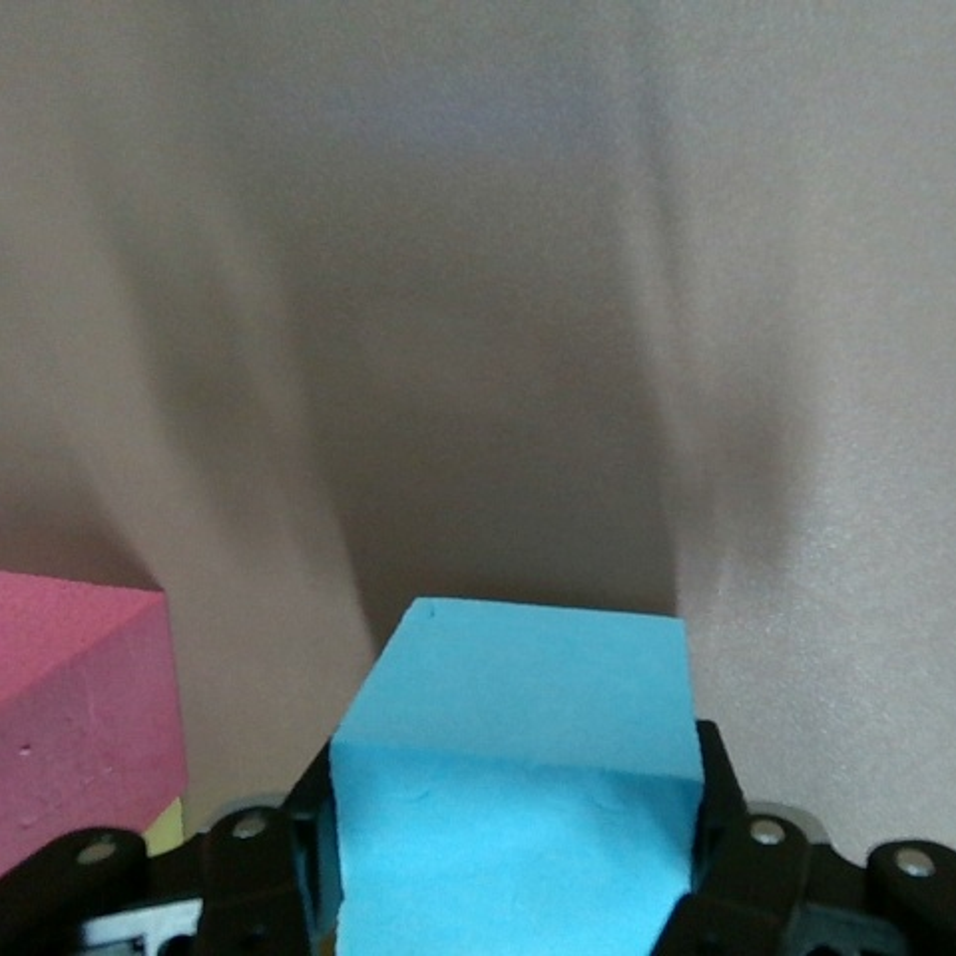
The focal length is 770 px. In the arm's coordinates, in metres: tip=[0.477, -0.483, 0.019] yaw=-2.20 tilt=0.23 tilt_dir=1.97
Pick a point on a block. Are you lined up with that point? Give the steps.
Block: at (520, 777)
Spot straight below the gripper: (529, 778)
Offset right in the image ≈ 0.006 m
Offset up in the image ≈ 0.028 m
Image right, in the arm's axes = (cos(yaw), sin(yaw)) = (cos(-2.20), sin(-2.20)) = (-0.589, -0.808)
Image up, in the arm's axes = (-sin(yaw), cos(yaw)) = (0.808, -0.589)
Move = offset right × image right + offset up × image up = 0.006 × (-0.589, -0.808) + 0.028 × (0.808, -0.589) = (0.019, -0.021) m
New position = tip + move = (0.477, -0.483) + (0.019, -0.021) = (0.496, -0.504) m
Length of the move = √(0.019² + (-0.021)²) = 0.028 m
Lined up (within 0.02 m)? 0.028 ≥ 0.02, so no
